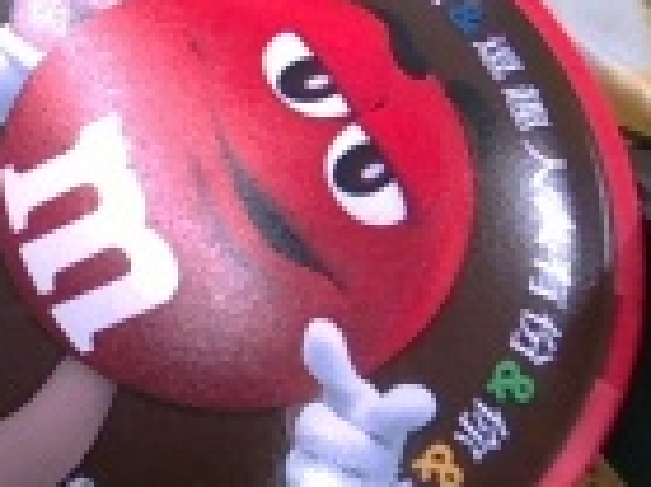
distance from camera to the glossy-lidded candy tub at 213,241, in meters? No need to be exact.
0.08 meters
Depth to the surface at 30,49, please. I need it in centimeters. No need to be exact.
8 centimeters
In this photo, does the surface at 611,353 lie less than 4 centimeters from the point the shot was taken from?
nope
